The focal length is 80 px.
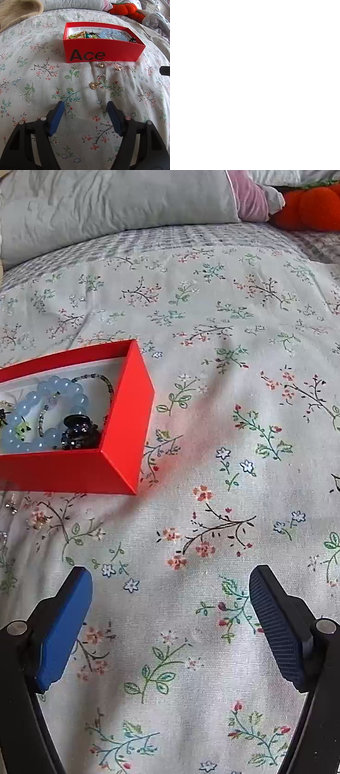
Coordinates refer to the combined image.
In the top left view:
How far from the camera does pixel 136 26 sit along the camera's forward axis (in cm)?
36.1

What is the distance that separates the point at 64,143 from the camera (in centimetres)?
8.6

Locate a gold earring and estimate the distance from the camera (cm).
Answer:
[93,85], 14.0 cm

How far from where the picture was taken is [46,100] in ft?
0.382

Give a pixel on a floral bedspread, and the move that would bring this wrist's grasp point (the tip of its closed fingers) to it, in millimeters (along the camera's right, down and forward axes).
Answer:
(23,73), offset (-126, -53, -4)

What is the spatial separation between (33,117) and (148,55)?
366 millimetres

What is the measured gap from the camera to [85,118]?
0.358 ft

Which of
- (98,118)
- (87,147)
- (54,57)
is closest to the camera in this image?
(87,147)

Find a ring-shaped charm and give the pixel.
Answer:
(101, 77)

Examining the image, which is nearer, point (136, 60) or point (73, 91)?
point (73, 91)

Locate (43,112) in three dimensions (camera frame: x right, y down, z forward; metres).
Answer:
(-0.062, 0.043, 0.106)

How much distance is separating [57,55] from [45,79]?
0.215 feet

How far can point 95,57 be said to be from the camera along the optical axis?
155mm

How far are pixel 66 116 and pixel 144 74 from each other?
195 mm

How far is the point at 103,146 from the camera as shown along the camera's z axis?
87mm

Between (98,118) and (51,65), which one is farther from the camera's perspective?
(51,65)

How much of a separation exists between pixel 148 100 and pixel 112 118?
10.1 cm

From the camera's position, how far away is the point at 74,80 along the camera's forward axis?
0.459ft

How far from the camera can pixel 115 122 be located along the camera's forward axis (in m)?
0.077

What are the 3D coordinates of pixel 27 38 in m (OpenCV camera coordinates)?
(-0.211, -0.169, 0.204)
